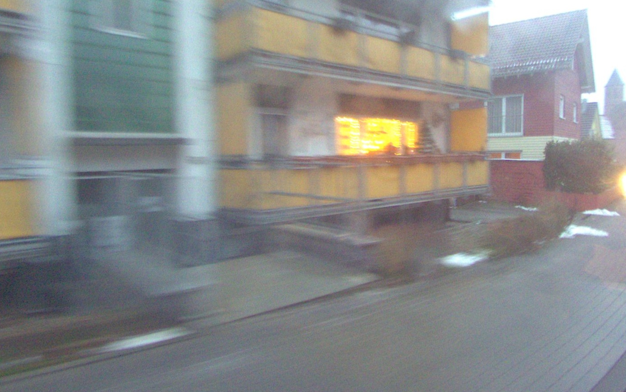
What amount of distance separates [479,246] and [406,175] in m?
3.34

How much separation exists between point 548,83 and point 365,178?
1583cm

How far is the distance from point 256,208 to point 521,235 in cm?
515

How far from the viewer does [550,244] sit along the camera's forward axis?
9.15 m

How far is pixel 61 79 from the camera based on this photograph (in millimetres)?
7274

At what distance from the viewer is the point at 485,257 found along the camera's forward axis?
7525 mm

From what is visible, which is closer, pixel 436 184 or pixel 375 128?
pixel 436 184

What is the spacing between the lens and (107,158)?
8.42m

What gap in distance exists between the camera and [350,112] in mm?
12034

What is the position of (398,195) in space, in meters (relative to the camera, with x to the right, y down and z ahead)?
(2.15, -0.03, 11.18)

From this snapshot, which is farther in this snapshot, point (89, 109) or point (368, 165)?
point (368, 165)

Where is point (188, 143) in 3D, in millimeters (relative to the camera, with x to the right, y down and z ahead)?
(-2510, -1021, 8890)

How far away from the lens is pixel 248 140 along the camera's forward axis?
27.2ft

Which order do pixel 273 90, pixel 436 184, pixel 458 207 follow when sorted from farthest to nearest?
pixel 458 207, pixel 436 184, pixel 273 90

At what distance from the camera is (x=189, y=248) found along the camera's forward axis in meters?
9.01

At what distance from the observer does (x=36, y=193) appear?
19.4 feet

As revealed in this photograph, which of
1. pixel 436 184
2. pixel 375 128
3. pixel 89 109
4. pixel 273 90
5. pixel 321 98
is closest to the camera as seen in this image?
pixel 89 109

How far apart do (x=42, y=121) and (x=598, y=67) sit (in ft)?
97.6

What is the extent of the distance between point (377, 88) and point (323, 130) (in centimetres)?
177

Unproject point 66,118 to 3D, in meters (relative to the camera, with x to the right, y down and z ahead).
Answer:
(-4.17, -1.26, 7.42)

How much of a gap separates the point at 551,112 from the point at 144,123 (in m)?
19.8

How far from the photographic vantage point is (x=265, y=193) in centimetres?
681

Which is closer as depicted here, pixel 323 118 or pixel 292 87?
pixel 292 87
